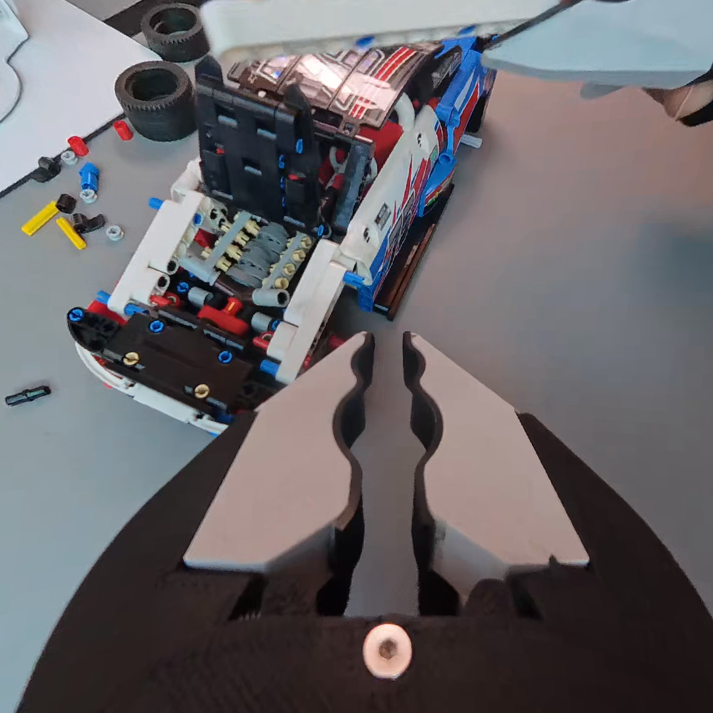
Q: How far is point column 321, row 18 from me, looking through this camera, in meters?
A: around 0.094m
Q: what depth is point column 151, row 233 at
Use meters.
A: around 0.188m
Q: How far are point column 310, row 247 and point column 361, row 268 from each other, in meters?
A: around 0.029m
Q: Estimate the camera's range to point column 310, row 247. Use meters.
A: around 0.194m
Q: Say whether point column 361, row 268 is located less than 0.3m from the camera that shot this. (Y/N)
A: Y
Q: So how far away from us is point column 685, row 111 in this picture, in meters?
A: around 0.133m
